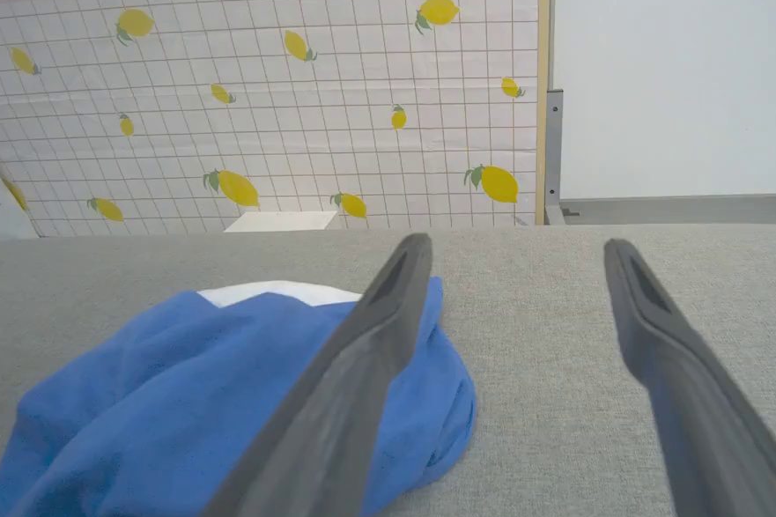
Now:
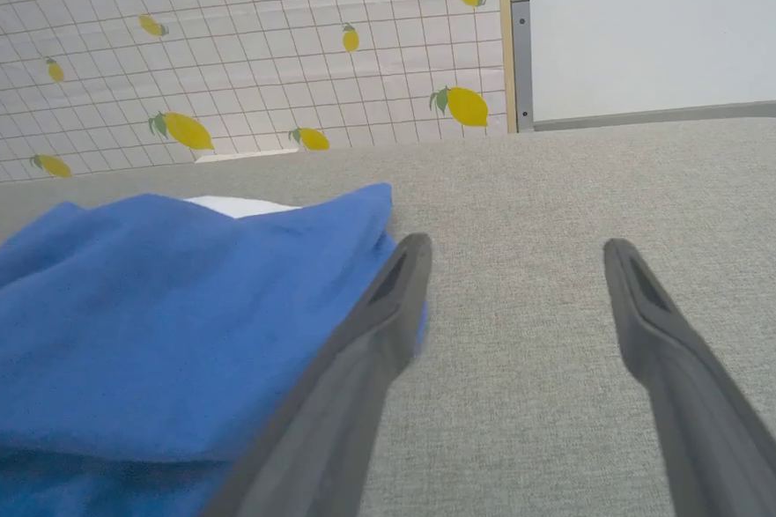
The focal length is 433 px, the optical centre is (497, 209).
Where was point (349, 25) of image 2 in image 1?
[399, 106]
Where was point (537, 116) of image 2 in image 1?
[564, 194]
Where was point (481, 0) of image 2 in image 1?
[520, 92]
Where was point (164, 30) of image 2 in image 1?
[232, 98]
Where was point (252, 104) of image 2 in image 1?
[300, 168]
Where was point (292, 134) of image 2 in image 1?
[334, 198]
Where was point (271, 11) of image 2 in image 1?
[330, 90]
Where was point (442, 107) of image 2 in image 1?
[476, 183]
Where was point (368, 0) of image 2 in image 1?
[419, 86]
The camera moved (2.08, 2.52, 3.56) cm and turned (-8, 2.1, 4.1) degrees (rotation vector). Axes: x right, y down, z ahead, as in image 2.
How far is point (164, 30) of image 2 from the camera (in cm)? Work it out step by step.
Match in image 1: (232, 98)
Lens distortion: too large to triangulate
Estimated depth ≈ 72.1 cm
